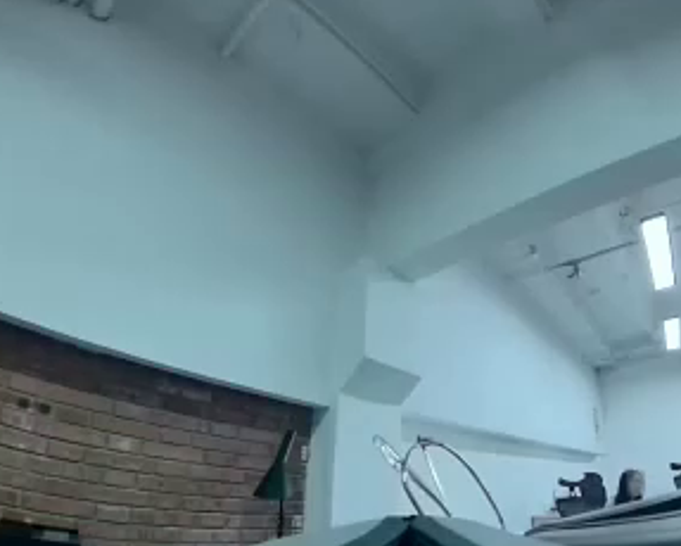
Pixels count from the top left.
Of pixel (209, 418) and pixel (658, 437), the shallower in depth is pixel (209, 418).
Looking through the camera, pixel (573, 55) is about 1.40m away.
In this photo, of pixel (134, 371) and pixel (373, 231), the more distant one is pixel (373, 231).
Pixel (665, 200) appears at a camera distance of 2.24m.
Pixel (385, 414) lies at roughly 1.64m from the camera.
